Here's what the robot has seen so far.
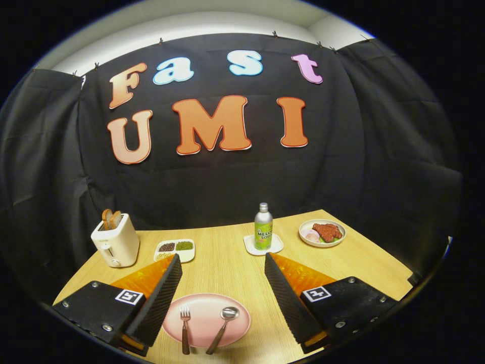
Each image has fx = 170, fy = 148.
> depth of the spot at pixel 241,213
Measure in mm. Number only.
821
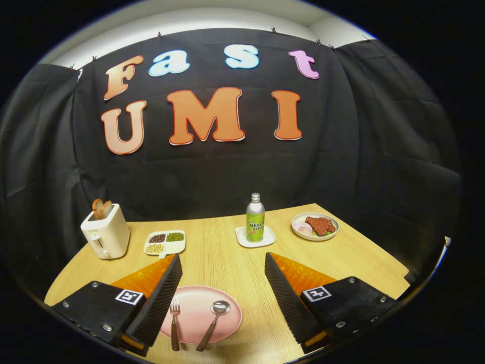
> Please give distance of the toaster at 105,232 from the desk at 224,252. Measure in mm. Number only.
376
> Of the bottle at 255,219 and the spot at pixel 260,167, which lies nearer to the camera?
bottle at 255,219
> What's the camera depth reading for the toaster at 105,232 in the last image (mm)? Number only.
336
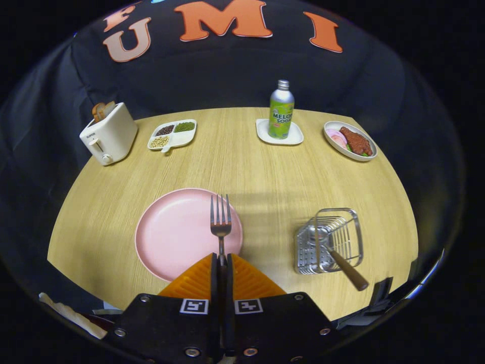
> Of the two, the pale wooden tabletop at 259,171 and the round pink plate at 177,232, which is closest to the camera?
round pink plate
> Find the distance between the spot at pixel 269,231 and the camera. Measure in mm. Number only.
278
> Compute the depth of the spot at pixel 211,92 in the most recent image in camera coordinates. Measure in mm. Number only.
597
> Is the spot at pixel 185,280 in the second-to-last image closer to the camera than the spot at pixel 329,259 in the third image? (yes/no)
no
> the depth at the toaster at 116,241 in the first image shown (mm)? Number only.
356
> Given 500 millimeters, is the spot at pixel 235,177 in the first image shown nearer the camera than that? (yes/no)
no
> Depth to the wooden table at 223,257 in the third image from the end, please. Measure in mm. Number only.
490
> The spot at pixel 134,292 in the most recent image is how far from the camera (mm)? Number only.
180
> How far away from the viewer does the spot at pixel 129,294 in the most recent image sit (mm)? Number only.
175
